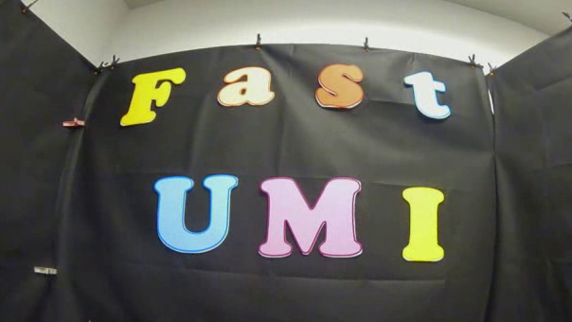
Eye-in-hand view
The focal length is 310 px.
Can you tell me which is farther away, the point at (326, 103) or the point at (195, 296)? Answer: point at (326, 103)
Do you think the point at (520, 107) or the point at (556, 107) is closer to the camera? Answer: point at (556, 107)
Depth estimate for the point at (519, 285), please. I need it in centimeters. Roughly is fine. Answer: 82
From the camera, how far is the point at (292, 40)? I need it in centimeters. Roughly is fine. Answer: 159
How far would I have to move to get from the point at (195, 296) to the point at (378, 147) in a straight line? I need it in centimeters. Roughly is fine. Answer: 95
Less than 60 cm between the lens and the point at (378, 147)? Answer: Nope.
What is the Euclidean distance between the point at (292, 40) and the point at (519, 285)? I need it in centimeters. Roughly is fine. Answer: 170
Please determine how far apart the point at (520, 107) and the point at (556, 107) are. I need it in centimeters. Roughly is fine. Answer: 21
